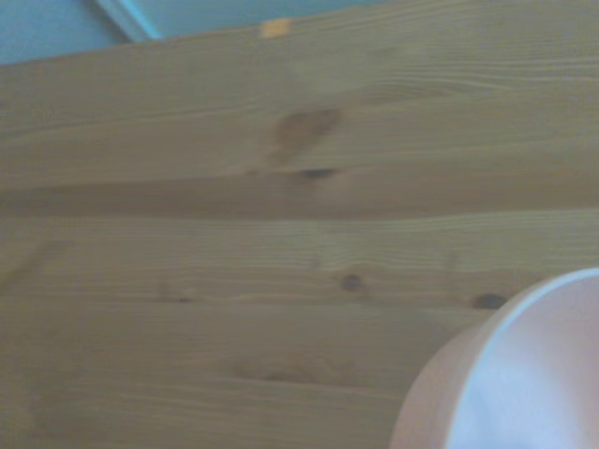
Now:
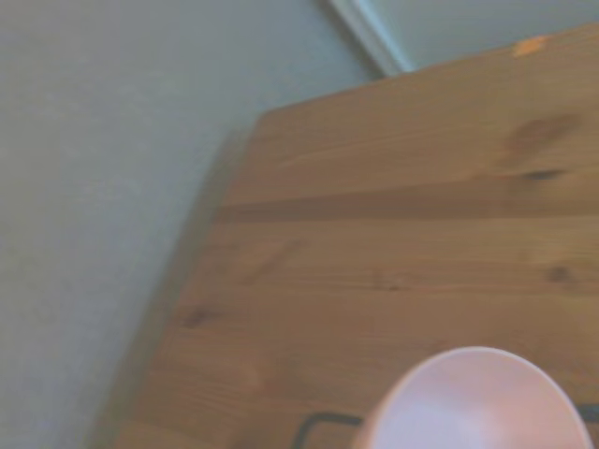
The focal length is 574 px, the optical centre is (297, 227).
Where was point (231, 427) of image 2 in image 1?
out of view
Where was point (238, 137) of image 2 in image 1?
out of view
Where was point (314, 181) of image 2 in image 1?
[66, 172]
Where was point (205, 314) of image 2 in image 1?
out of view
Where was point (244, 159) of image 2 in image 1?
out of view
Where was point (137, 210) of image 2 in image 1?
out of view
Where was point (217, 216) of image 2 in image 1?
out of view
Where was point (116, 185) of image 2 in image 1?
out of view
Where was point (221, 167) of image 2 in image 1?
out of view
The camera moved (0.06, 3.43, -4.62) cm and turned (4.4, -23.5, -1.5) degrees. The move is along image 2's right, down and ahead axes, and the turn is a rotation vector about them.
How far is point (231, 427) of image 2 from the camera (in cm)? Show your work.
Match in image 1: out of view, so can't triangulate
Estimated depth ≈ 45.5 cm
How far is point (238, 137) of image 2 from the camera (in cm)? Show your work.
Match in image 1: out of view, so can't triangulate
Estimated depth ≈ 73.3 cm
